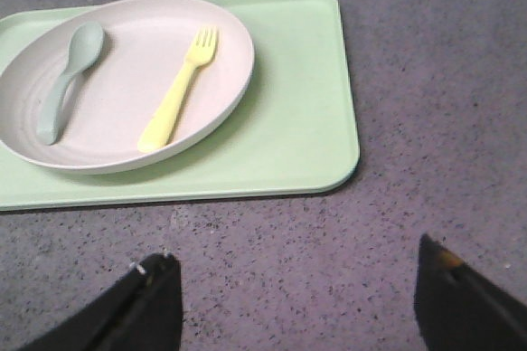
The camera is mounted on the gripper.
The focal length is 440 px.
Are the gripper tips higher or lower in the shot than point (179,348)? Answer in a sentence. In the shot, the gripper tips appear higher than point (179,348).
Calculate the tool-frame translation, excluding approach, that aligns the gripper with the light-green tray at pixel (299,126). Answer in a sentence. It's 6mm to the right and 29mm down.
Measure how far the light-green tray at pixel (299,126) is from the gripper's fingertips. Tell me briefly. Estimated at 250mm.
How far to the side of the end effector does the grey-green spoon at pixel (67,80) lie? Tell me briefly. 201mm to the left, approximately.
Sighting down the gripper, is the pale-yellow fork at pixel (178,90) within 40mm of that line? no
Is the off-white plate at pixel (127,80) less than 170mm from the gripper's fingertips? no
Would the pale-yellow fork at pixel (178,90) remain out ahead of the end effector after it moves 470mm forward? no
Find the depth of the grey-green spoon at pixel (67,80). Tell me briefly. 402mm from the camera.
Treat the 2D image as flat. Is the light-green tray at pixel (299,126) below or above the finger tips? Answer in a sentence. In the 2D image, the light-green tray at pixel (299,126) is above the finger tips.
